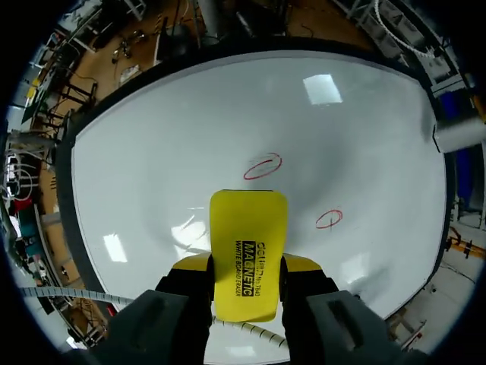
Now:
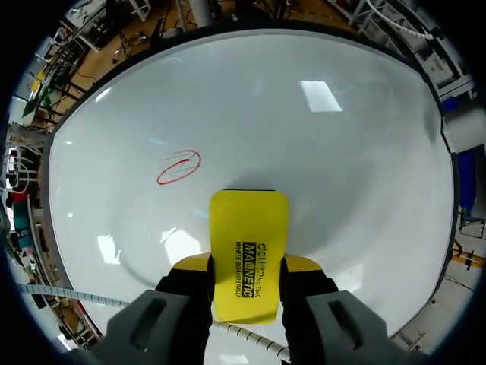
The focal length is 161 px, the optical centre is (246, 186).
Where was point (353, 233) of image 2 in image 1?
[372, 209]
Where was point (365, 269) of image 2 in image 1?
[380, 235]
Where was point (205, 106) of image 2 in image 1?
[279, 119]
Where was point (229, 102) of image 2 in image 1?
[296, 118]
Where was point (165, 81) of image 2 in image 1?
[234, 91]
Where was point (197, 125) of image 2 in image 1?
[274, 133]
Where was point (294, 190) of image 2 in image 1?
[339, 181]
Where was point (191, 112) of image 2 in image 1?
[268, 122]
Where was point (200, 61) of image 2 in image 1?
[263, 77]
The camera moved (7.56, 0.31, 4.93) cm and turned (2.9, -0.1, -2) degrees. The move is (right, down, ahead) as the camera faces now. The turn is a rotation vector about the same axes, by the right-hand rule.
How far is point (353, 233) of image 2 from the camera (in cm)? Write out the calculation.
Match in image 1: (372, 209)
Lens distortion: too large to triangulate
Estimated depth ≈ 11.9 cm
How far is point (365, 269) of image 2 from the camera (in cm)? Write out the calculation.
Match in image 1: (380, 235)
Lens distortion: too large to triangulate
Estimated depth ≈ 11.8 cm
